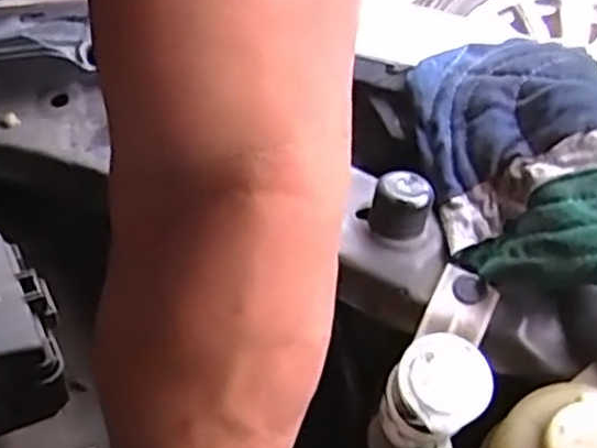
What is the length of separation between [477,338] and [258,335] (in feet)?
0.427

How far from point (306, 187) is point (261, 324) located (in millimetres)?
53

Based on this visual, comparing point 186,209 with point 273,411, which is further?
point 273,411

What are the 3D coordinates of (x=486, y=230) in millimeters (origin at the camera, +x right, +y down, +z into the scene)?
(97, 3, 382)

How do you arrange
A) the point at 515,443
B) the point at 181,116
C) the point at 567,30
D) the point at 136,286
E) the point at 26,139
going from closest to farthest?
the point at 181,116 < the point at 136,286 < the point at 515,443 < the point at 26,139 < the point at 567,30

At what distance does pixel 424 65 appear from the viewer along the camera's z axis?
1.375 feet

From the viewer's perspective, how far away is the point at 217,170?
0.251 meters

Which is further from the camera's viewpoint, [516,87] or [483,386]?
[516,87]

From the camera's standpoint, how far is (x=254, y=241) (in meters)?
0.259

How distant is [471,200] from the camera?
393 mm

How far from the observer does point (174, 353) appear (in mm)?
286

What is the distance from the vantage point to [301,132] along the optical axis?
0.820 feet

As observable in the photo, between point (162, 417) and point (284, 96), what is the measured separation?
0.142 meters

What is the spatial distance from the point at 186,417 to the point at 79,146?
0.185m

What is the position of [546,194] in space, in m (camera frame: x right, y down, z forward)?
(0.121, -0.015, 0.360)

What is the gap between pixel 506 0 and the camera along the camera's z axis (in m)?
1.747

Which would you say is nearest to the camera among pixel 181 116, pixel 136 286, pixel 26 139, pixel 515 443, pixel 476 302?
pixel 181 116

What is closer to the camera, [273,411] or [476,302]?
[273,411]

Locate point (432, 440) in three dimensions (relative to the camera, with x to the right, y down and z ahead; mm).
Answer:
(62, 100, 336)

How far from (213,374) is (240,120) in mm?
100

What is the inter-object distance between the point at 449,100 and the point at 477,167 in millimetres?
43

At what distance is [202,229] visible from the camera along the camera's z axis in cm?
26.2

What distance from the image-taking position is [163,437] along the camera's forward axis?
0.994 feet
